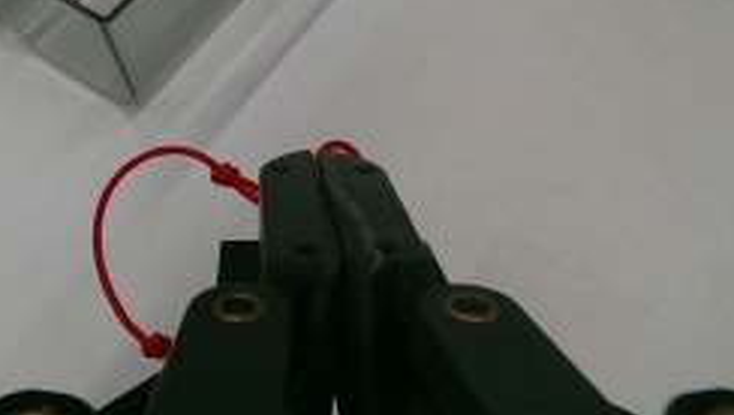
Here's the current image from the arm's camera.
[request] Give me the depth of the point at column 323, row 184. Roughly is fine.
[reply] 0.11m
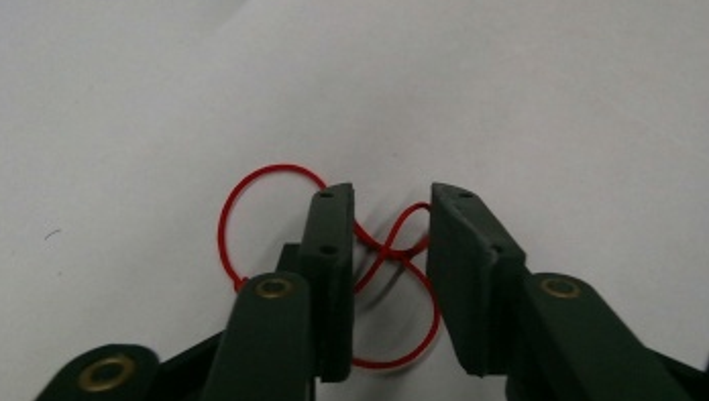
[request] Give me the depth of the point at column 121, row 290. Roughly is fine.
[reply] 0.11m
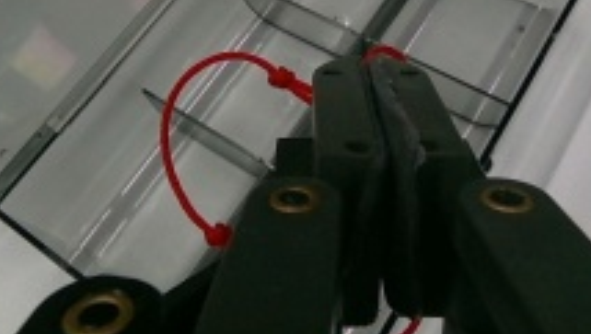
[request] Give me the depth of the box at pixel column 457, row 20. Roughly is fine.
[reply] 0.23m
